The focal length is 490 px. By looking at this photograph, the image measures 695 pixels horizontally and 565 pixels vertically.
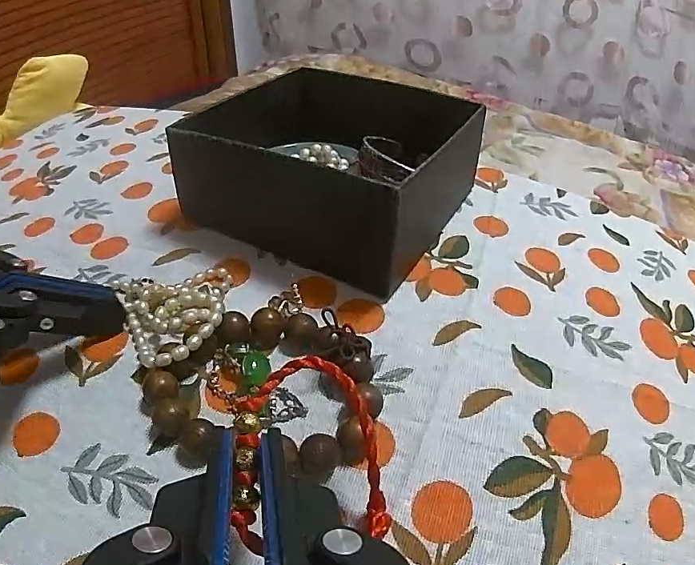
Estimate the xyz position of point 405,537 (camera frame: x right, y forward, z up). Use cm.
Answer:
(2.1, 13.9, -7.8)

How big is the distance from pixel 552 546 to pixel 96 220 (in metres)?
0.283

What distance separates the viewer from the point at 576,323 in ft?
0.709

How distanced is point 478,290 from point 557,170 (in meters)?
0.903

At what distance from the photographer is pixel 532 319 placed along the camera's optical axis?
216 millimetres

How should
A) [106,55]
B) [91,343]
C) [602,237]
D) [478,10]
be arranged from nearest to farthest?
1. [91,343]
2. [602,237]
3. [106,55]
4. [478,10]

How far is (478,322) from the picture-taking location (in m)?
0.213

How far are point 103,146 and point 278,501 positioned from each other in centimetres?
35.7

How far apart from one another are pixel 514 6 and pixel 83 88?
1.605m

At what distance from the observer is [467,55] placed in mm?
1866

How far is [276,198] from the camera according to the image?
21.9 centimetres

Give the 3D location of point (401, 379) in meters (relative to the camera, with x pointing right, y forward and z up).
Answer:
(0.021, 0.187, -0.037)

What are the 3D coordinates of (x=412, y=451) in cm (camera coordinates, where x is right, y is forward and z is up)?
(2.4, 16.3, -5.7)

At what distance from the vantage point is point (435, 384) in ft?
0.610

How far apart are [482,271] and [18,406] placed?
0.221m

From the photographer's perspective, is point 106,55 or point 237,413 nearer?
point 237,413

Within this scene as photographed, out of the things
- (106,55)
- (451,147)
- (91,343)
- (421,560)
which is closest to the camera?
(421,560)

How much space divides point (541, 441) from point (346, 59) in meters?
1.389

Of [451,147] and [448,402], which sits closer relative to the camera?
[448,402]

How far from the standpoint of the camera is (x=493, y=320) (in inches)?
8.47

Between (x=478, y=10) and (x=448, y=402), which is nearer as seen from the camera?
(x=448, y=402)

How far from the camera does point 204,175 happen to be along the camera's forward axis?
23.4 centimetres

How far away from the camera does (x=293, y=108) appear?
318 mm
